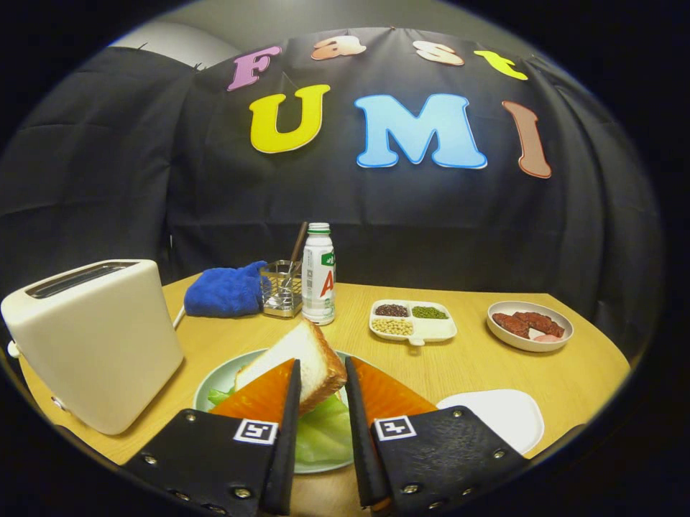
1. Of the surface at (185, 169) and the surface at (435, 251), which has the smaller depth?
the surface at (435, 251)
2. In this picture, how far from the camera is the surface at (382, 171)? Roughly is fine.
59cm
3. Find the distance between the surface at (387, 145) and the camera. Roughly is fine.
57cm
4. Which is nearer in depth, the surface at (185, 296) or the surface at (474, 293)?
the surface at (185, 296)
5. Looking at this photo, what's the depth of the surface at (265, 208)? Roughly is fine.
70cm
